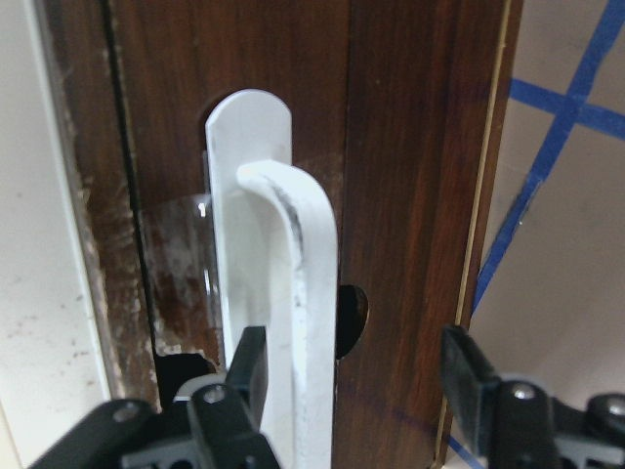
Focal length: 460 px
Compute the depth of the point at column 47, row 292 in camera coordinates.

Roughly 12.2 centimetres.

What's the distance from my viewpoint to the handle at column 294, row 294?

Roughly 13.0 centimetres.

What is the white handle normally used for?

pulling something open or closed

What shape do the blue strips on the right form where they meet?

a cross

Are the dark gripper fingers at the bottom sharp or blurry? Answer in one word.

blurry

Distance of the handle at column 294, row 294 relative to the point at column 229, row 239?

Roughly 2.9 centimetres.

